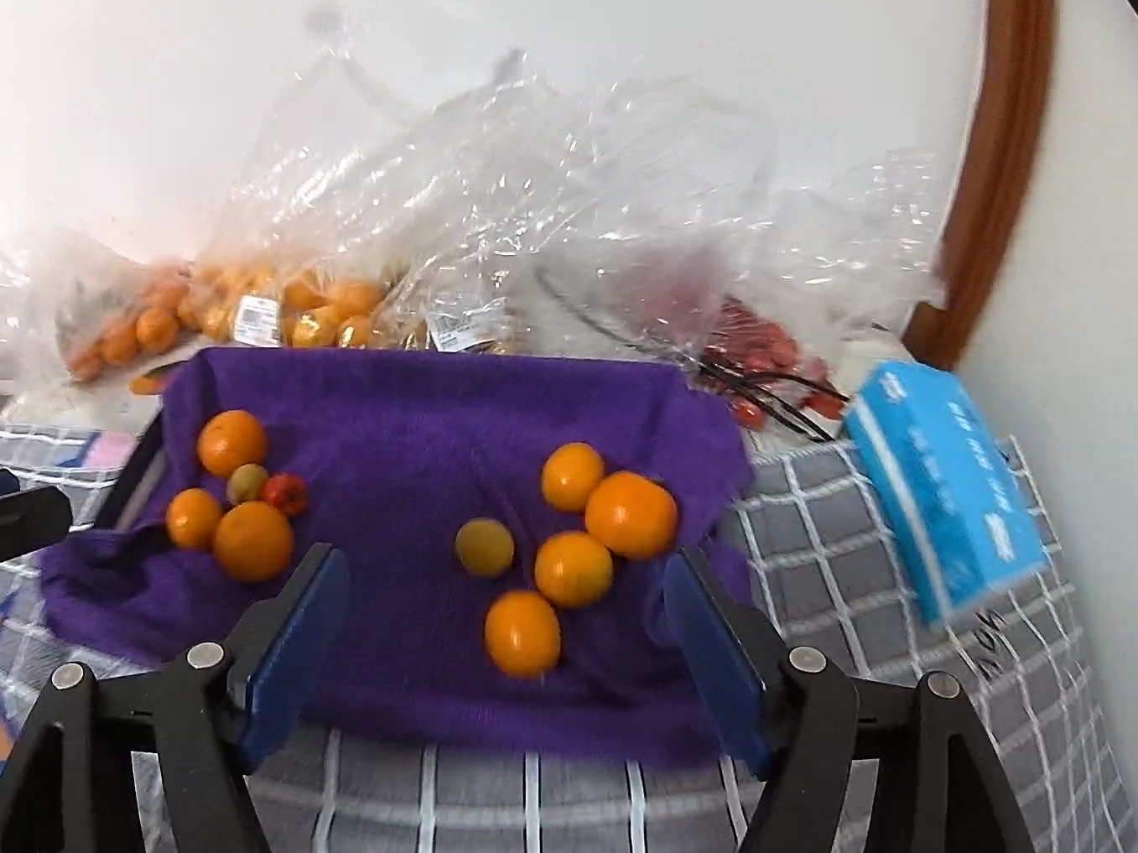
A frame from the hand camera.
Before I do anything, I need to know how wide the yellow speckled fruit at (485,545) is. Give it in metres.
about 0.027 m

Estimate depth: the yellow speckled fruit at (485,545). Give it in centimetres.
about 23.2 cm

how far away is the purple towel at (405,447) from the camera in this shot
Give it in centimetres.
about 29.7 cm

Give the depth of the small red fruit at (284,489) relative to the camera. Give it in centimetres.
about 25.3 cm

